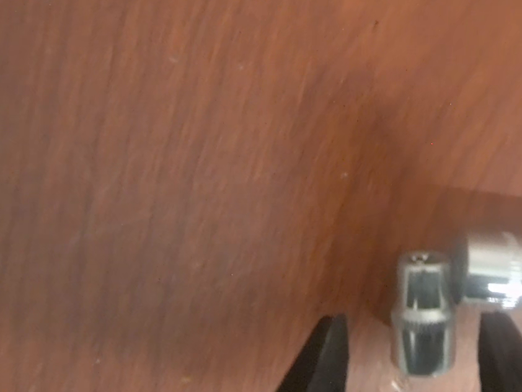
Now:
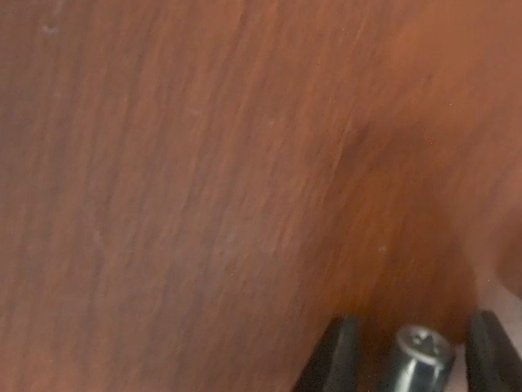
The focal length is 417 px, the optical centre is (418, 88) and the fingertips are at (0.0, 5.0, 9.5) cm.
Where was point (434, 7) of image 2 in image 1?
out of view
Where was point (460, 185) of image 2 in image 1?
[408, 115]
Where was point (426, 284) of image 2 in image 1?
[385, 204]
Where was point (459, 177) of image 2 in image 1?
[407, 108]
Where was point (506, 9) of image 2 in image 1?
out of view
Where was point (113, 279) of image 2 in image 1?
[103, 214]
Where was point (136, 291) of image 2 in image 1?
[124, 225]
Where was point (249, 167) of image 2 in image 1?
[223, 107]
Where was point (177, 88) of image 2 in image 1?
[156, 40]
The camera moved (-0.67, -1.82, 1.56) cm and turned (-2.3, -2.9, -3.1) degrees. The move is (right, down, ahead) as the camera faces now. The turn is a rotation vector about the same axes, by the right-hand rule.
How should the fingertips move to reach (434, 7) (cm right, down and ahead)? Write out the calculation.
Same point in image 1: out of view, so can't triangulate
Depth: about 8.9 cm
Right of the camera = (x - centre x) * depth / focal length = (434 - 418) * 8.9 / 417 = 0.3 cm
Down from the camera = (y - centre y) * depth / focal length = (7 - 88) * 8.9 / 417 = -1.7 cm
From the fingertips = (right, down, depth) - fingertips = (0.3, -1.7, 8.9) - (0.0, 5.0, 9.5) = (0.3, -6.7, -0.6) cm
Would closing now pinch that exact spot? no
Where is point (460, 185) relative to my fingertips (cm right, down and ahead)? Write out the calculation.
Same point in image 1: (408, 115)
Lens distortion: small
Corrected for the turn = (408, 115) rotated by (2.3, 2.9, 3.1) degrees = (428, 98)
Parallax in y = 98 - 185 = -87 px
Pixels from centre = 98 - 88 = 10 px
Depth = (focal length * move down - pixels from centre * move ahead) / parallax = (417 * (-1.82) - 10 * 1.56) / (-87) = (-758.94 - 15.6) / (-87) = -774.54 / (-87) = 8.9 cm
Right of the camera: about 0.9 cm
Down from the camera: about 1.9 cm
From the fingertips = (right, down, depth) - fingertips = (0.9, 1.9, 8.9) - (0.0, 5.0, 9.5) = (0.9, -3.1, -0.6) cm
Would closing now pinch that exact spot? no
